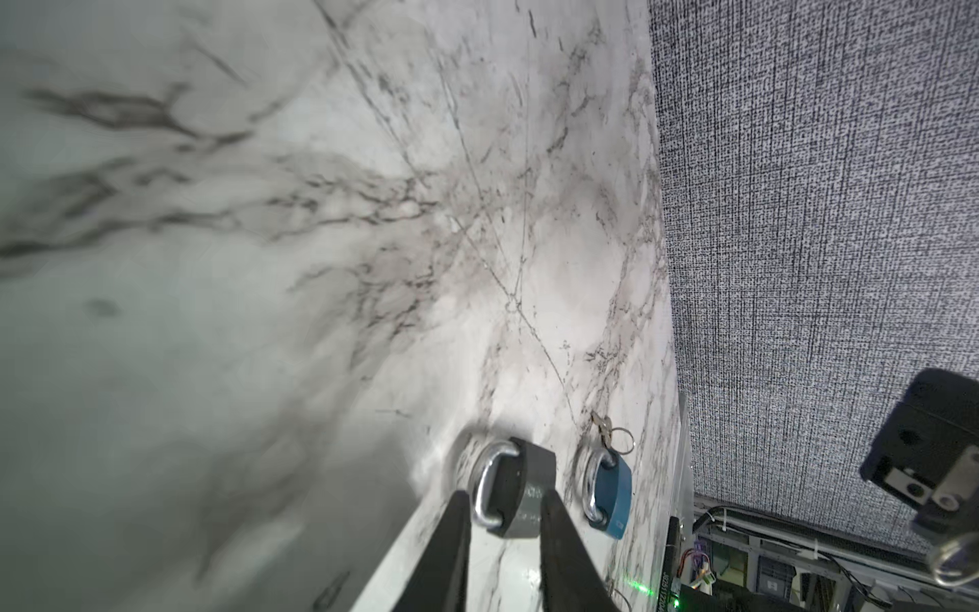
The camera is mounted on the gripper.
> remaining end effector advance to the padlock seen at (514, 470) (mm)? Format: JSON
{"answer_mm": 25}
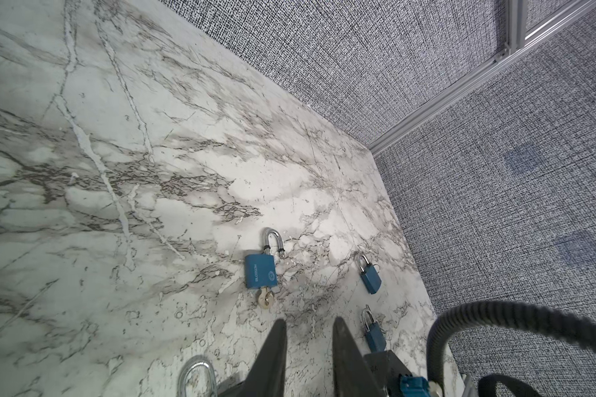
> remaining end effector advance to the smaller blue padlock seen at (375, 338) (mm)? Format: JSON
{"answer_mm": 164}
